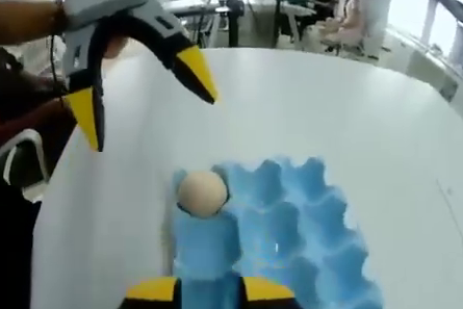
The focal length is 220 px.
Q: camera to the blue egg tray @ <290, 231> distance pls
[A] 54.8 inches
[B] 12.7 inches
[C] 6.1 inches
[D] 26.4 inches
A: [C] 6.1 inches
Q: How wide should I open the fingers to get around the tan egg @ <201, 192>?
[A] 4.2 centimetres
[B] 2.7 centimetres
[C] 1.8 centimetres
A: [A] 4.2 centimetres
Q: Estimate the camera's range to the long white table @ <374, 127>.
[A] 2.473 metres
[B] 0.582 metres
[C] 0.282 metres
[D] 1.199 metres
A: [C] 0.282 metres
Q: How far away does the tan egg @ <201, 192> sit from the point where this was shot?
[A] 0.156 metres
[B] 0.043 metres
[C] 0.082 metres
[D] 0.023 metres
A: [A] 0.156 metres
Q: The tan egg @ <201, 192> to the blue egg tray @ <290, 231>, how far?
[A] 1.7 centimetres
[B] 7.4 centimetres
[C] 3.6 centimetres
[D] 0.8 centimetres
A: [B] 7.4 centimetres
